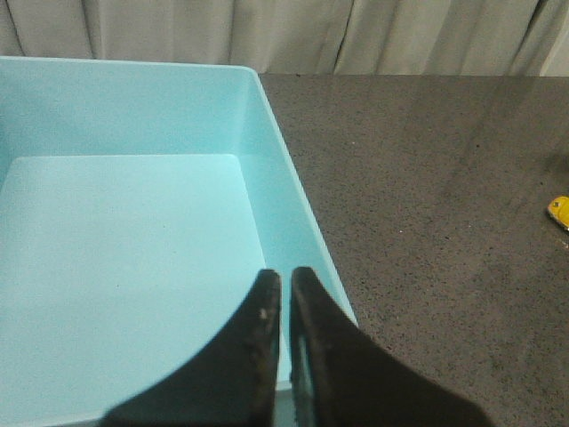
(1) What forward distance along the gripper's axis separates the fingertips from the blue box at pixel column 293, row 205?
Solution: Approximately 18.6 centimetres.
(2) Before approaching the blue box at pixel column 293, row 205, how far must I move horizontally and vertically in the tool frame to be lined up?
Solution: 0.9 centimetres right, 4.2 centimetres down.
